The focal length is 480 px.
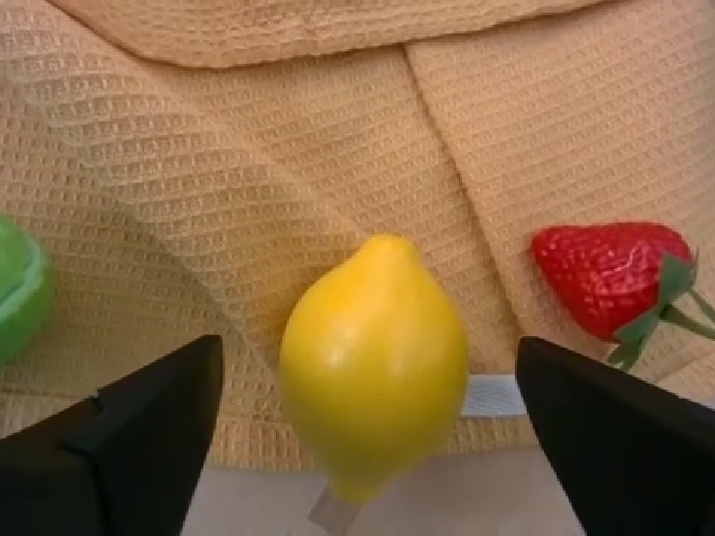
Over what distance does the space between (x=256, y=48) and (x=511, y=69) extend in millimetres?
74

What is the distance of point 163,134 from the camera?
101 millimetres

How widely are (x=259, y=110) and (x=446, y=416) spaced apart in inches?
3.77

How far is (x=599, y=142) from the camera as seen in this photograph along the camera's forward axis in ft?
0.476

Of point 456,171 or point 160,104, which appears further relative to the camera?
point 456,171

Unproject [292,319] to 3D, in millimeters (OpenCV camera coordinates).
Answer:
(-15, 12, 110)

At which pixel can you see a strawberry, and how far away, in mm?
(615,279), 120 mm

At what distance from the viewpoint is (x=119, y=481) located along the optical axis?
62mm

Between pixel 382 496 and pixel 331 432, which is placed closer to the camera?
pixel 331 432

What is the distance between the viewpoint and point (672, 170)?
0.477 ft

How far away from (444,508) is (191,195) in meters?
0.113

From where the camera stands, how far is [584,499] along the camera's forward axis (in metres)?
0.085

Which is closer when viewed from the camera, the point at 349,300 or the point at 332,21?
the point at 349,300

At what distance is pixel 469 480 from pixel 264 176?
0.106 metres

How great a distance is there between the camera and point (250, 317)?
0.116m

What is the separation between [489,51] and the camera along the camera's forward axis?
0.145m

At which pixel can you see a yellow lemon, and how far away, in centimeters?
(373, 362), 10.0 centimeters

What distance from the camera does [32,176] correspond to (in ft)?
0.408

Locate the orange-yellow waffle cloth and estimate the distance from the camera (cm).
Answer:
(221, 177), 10.7 cm

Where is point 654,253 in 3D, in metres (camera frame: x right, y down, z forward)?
(0.071, -0.003, 0.119)
